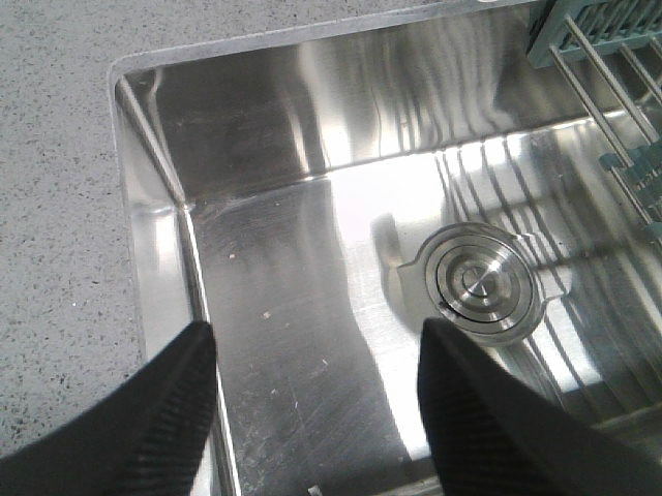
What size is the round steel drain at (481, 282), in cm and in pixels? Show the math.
Actual size ~ 12.9 cm
Edges: (448, 228), (516, 339)
Size in the image = sqrt((516 - 448)**2 + (339 - 228)**2) = 130 px
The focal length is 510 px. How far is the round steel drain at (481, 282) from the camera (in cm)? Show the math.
Depth = focal length * actual size / size in the image = 510 * 12.9 / 130 = 50.6 cm
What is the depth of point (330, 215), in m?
0.540
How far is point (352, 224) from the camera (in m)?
0.537
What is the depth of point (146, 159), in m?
0.424
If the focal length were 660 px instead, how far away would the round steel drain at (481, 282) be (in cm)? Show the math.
Depth = focal length * actual size / size in the image = 660 * 12.9 / 130 = 65.5 cm
